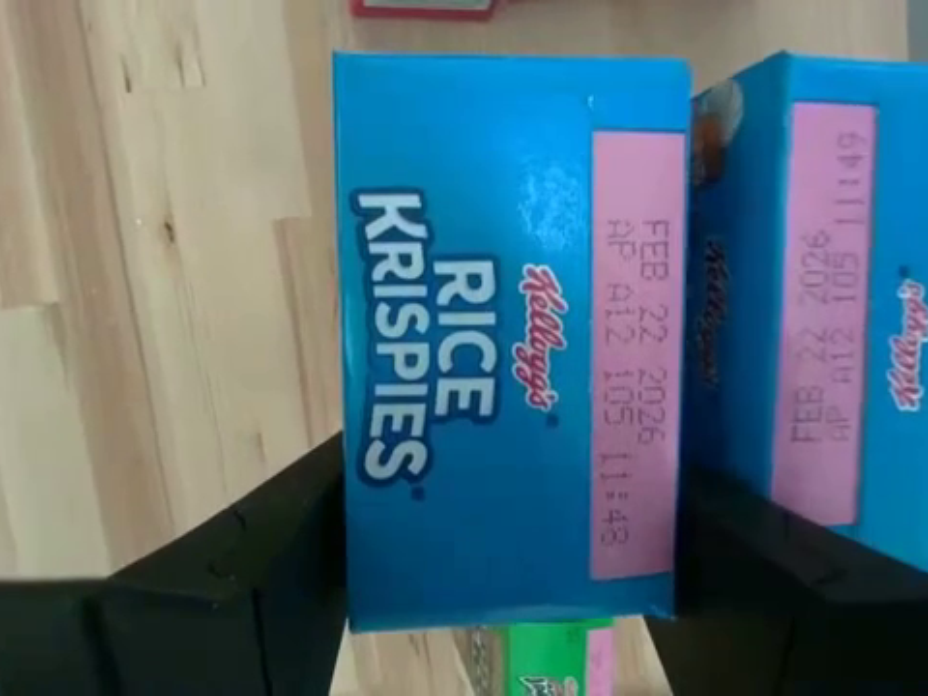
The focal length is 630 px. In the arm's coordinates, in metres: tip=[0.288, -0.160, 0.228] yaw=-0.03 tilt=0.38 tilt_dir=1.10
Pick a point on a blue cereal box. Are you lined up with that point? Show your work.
Blue cereal box: at (515, 155)
Where the gripper would land: (487, 459)
Gap right in the picture ≈ -0.005 m, after correcting for the viewing angle (in raw pixels, the point is right of the landing spot)
Gap up in the picture ≈ 0.043 m
Picture right, in the arm's axes = (cos(yaw), sin(yaw)) = (cos(-0.03), sin(-0.03)) = (1.000, -0.030)
Picture up, in the arm's axes = (-sin(yaw), cos(yaw)) = (0.030, 1.000)
Move = gap right * picture right + gap up * picture up = -0.005 * (1.000, -0.030) + 0.043 * (0.030, 1.000) = (-0.004, 0.043) m
Goal = tip + move = (0.288, -0.160) + (-0.004, 0.043) = (0.284, -0.117) m
Length of the move = sqrt((-0.004)^2 + 0.043^2) = 0.043 m
Lined up (within 0.02 m)? 0.043 >= 0.02, so no
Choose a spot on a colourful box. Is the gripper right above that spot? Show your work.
Colourful box: at (532, 658)
Where the gripper would land: (487, 459)
Gap right in the picture ≈ 0.051 m
Gap up in the picture ≈ -0.101 m
Picture right, in the arm's axes = (cos(yaw), sin(yaw)) = (cos(-0.03), sin(-0.03)) = (1.000, -0.030)
Picture up, in the arm's axes = (-sin(yaw), cos(yaw)) = (0.030, 1.000)
Move = gap right * picture right + gap up * picture up = 0.051 * (1.000, -0.030) + (-0.101) * (0.030, 1.000) = (0.048, -0.103) m
Goal = tip + move = (0.288, -0.160) + (0.048, -0.103) = (0.336, -0.263) m
Length of the move = sqrt(0.048^2 + (-0.103)^2) = 0.114 m
Lined up (within 0.02 m)? 0.114 >= 0.02, so no
